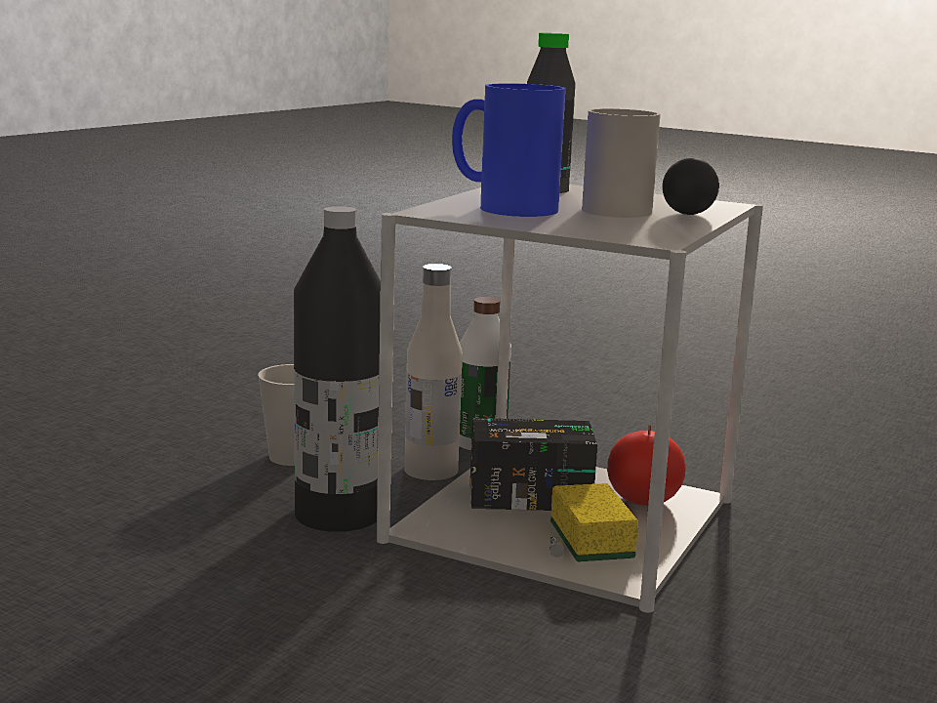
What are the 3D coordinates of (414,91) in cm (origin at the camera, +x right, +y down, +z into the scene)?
(-25.3, -121.4, 556.7)

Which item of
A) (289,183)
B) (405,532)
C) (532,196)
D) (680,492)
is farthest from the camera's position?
(289,183)

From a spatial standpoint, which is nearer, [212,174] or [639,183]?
[639,183]

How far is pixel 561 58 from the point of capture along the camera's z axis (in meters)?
1.176

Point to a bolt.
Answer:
(555, 548)

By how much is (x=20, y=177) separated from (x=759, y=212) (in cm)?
246.7

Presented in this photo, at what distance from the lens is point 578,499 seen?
1.150m

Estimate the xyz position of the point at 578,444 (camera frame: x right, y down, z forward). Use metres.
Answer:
(0.110, 0.093, 1.196)

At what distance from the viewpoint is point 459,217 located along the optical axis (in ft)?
3.479

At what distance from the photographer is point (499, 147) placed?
3.491 feet

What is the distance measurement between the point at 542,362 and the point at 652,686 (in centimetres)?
84.0

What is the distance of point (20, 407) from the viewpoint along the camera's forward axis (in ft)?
4.828

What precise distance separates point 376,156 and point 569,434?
2674mm

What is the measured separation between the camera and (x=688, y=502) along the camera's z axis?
4.099 feet

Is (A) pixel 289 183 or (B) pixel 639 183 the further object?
(A) pixel 289 183

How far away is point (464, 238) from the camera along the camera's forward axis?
2.574 m

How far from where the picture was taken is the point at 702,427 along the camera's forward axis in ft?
4.900

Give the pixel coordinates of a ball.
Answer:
(690, 186)

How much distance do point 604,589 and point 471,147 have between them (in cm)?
314.4
